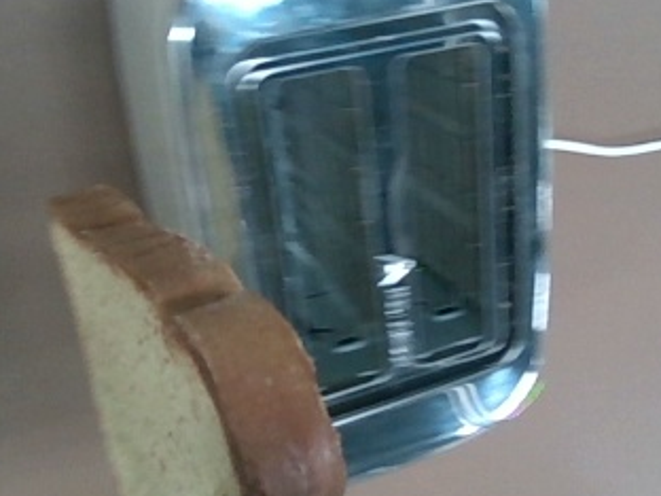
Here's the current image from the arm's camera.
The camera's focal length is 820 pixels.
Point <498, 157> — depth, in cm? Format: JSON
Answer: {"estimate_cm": 34.8}
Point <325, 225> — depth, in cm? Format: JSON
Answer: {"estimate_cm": 32.9}
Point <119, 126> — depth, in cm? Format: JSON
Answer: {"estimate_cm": 46.3}
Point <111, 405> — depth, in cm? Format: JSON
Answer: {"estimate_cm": 22.1}
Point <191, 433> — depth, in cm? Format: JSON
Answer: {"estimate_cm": 15.8}
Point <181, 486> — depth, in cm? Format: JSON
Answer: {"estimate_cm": 17.6}
